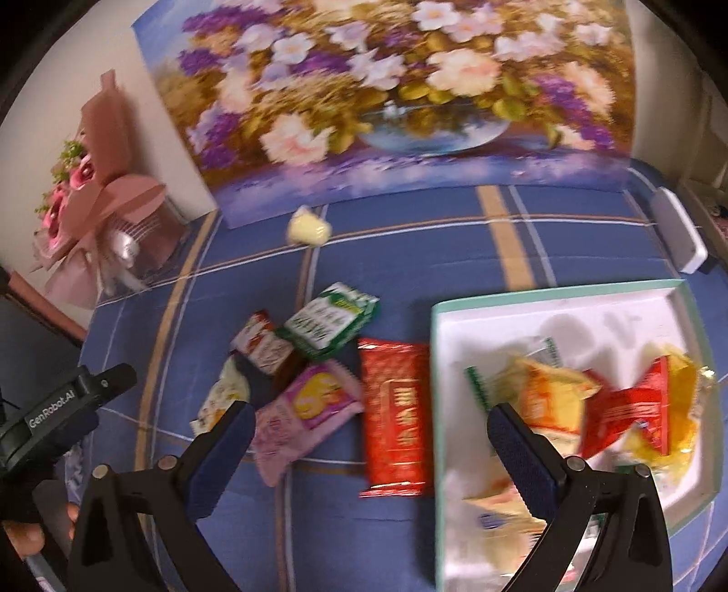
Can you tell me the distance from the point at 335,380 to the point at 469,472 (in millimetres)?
119

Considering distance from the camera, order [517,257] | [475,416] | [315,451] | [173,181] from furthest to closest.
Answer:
[173,181], [517,257], [315,451], [475,416]

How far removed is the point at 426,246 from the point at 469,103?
6.72 inches

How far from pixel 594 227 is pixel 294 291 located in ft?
1.14

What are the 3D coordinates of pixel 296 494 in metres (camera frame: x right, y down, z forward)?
(-0.058, 0.141, 0.189)

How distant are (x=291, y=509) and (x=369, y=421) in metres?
0.11

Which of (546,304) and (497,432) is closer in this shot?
(497,432)

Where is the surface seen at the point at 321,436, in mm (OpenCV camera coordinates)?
(-33, 84, 187)

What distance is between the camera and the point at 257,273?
312mm

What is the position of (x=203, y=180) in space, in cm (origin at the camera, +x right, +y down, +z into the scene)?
(-22.9, -19.4, 30.4)

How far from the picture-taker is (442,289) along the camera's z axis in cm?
24.2

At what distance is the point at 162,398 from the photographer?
265mm

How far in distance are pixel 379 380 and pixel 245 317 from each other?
0.17 metres

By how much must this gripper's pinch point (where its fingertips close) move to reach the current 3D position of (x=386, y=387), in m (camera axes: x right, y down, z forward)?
(0.012, 0.011, 0.062)

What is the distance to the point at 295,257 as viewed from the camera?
30.6cm

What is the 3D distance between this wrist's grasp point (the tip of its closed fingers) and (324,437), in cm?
8.3

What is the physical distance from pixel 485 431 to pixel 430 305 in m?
0.12

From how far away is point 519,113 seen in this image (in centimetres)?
20.8

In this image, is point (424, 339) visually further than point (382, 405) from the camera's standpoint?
Yes

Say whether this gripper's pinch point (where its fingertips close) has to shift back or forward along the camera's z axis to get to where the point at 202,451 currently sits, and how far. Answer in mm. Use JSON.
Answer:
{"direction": "back", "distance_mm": 63}

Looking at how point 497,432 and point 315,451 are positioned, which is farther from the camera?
point 315,451

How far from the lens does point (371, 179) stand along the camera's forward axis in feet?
1.00

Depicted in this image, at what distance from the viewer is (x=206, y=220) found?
0.42 meters

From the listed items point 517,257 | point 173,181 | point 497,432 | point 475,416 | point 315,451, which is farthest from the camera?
point 173,181

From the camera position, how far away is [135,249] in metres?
0.27

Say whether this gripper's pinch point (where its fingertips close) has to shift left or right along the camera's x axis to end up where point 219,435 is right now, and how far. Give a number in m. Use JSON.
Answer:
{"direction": "left", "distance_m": 0.048}

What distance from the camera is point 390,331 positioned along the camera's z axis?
0.773 ft
